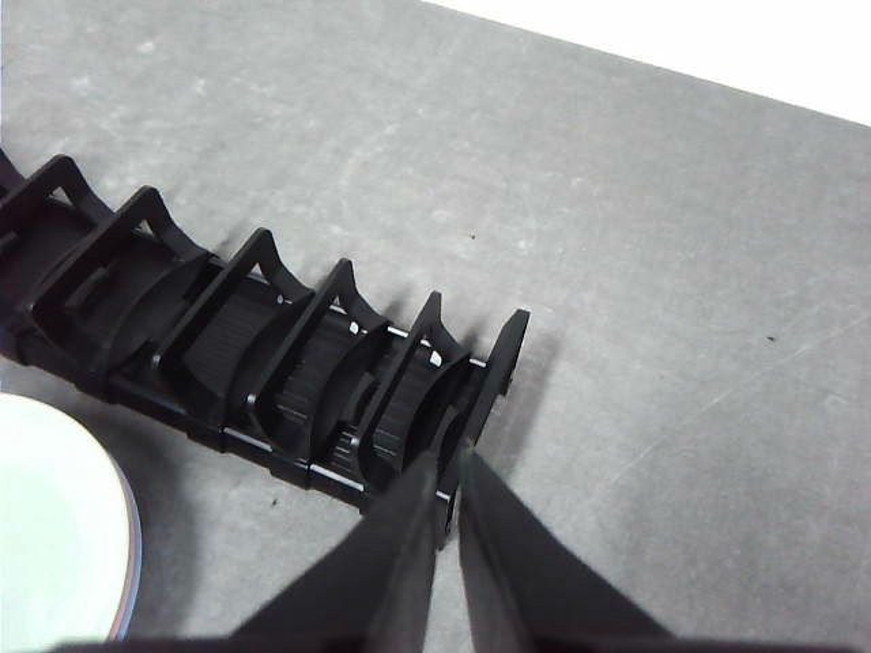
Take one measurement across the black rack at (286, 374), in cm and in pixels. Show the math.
True span ≈ 12.8 cm
Edges: (196, 439), (267, 232)
Apparent span = √((267 − 196)² + (439 − 232)²) = 219 px
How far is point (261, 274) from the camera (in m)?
0.38
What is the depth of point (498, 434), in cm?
38.1
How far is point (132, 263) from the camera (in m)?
0.39
